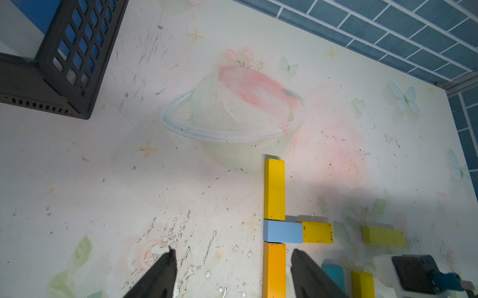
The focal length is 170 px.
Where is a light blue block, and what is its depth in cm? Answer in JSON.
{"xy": [281, 232], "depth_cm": 25.1}
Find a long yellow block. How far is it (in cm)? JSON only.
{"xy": [274, 187], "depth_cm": 26.5}
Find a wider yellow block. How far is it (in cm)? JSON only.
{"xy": [362, 279], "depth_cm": 27.3}
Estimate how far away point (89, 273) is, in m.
0.19
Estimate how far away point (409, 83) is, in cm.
48.1
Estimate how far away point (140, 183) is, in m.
0.23
